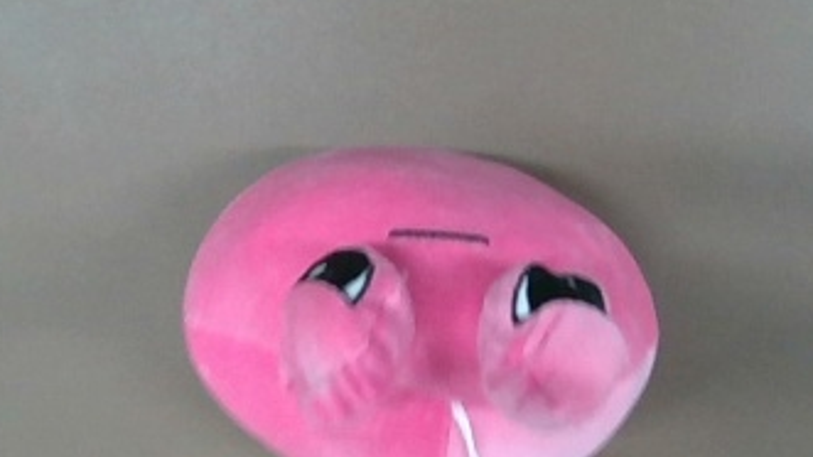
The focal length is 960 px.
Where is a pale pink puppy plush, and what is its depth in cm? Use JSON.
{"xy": [428, 330], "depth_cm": 31.2}
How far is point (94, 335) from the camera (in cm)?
46.3
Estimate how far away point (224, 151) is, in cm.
45.0
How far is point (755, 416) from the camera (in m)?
0.462
